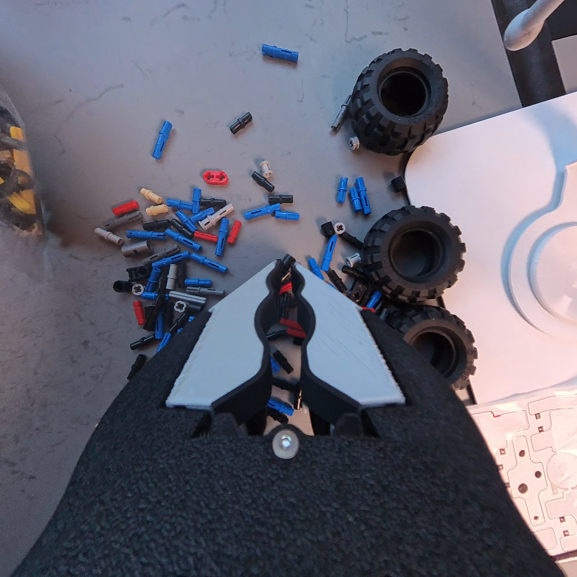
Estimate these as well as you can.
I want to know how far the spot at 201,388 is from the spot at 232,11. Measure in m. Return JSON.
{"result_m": 0.233}
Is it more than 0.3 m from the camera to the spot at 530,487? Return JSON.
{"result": false}
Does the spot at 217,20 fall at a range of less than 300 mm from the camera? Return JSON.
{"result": true}
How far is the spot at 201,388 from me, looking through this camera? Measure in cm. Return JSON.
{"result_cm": 6.7}
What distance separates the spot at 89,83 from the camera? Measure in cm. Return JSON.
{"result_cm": 15.8}
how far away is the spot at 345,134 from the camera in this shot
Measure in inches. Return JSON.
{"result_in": 6.4}
